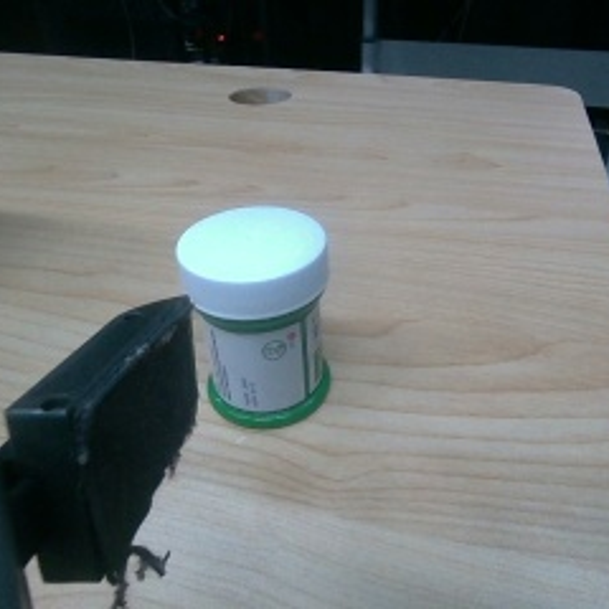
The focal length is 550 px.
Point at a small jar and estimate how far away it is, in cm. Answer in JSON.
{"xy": [252, 252], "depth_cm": 14.2}
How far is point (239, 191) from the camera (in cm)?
29.2
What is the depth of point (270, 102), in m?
0.414
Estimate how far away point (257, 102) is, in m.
0.414
